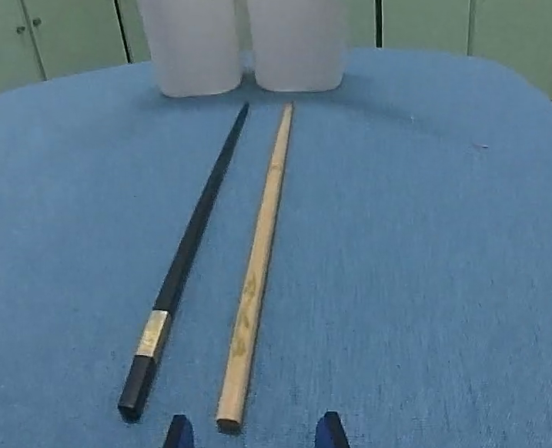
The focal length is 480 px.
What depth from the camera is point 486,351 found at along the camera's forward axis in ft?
0.460

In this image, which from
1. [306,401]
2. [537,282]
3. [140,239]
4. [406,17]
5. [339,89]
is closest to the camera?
[306,401]

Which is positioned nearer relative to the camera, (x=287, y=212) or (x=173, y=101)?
(x=287, y=212)

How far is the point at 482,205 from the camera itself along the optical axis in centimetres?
20.7

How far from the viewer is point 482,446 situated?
11.3cm

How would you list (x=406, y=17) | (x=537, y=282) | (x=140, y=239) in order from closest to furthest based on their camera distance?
(x=537, y=282) → (x=140, y=239) → (x=406, y=17)

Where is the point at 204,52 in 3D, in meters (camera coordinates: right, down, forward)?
(-0.050, -0.126, 0.325)

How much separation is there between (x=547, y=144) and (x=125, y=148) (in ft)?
0.869

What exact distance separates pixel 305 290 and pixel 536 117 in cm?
24.1

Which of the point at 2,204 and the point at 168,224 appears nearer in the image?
the point at 168,224

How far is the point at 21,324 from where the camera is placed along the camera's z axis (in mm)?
165

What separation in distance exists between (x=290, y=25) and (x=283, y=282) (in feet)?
0.683

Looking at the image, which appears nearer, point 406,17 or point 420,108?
point 420,108

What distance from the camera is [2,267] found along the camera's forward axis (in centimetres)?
19.7

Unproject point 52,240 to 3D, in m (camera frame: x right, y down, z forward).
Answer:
(-0.107, 0.005, 0.210)

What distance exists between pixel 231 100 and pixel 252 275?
7.63 inches

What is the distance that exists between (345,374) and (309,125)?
182 mm

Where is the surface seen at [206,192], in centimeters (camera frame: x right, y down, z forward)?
(-3.3, -1.6, 22.6)

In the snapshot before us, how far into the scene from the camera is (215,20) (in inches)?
12.25

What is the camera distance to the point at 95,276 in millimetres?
185

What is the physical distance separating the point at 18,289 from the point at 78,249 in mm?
34

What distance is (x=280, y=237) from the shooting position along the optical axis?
0.641 ft

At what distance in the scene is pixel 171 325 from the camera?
0.160 m
